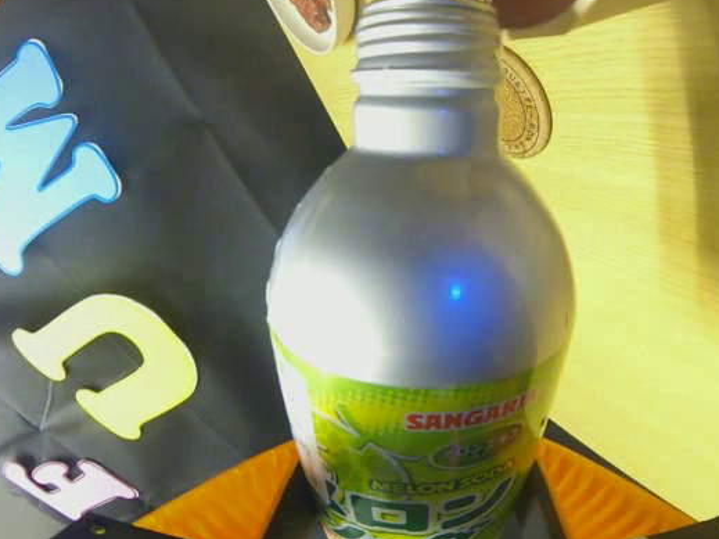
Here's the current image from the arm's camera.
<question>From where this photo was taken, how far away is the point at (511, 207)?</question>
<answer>7.7 centimeters</answer>
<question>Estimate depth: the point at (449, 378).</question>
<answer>7.4 centimeters</answer>
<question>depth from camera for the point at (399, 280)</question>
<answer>7.2 centimeters</answer>
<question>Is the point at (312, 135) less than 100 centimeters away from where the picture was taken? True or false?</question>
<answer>true</answer>
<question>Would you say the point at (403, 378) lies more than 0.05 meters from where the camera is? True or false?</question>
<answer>true</answer>
